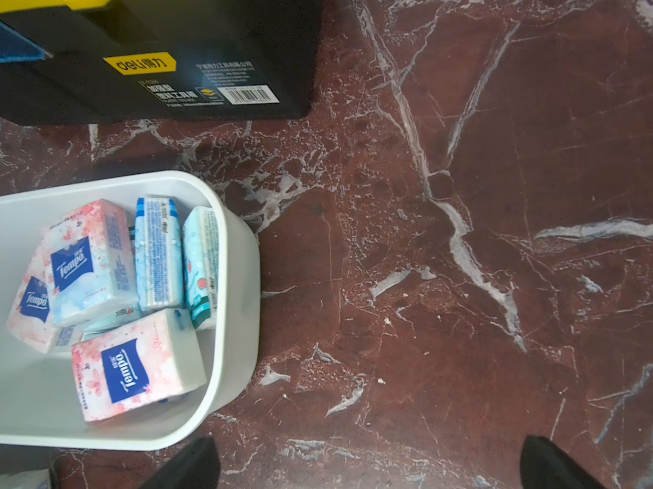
Q: How far must I translate sideways so my jaws align with the white storage box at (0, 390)?
A: Left: 11.8 inches.
Q: How far away from the viewer does the white storage box sit?
A: About 10.3 inches.
